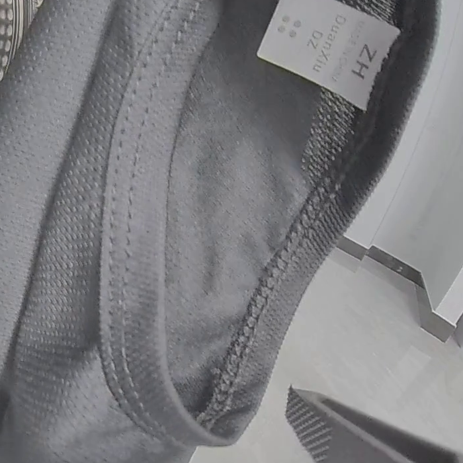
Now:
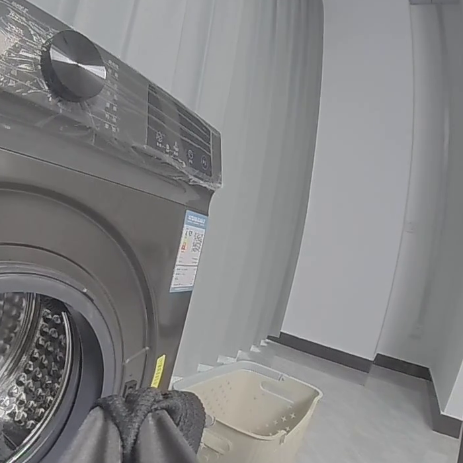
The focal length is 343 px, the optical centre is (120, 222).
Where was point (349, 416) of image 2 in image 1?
[341, 291]
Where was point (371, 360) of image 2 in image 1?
[365, 249]
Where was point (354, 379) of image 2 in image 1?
[345, 263]
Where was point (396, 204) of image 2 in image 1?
[423, 96]
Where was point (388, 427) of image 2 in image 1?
[378, 311]
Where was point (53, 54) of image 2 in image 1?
out of view
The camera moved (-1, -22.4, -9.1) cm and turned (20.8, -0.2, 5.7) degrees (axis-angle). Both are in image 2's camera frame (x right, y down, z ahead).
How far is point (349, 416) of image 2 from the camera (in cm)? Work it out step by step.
Match in image 1: (341, 291)
Lens distortion: too large to triangulate
Depth by eye ~ 128.0 cm
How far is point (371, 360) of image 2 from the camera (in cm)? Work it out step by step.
Match in image 1: (365, 249)
Lens distortion: too large to triangulate
Depth by eye ~ 189.4 cm
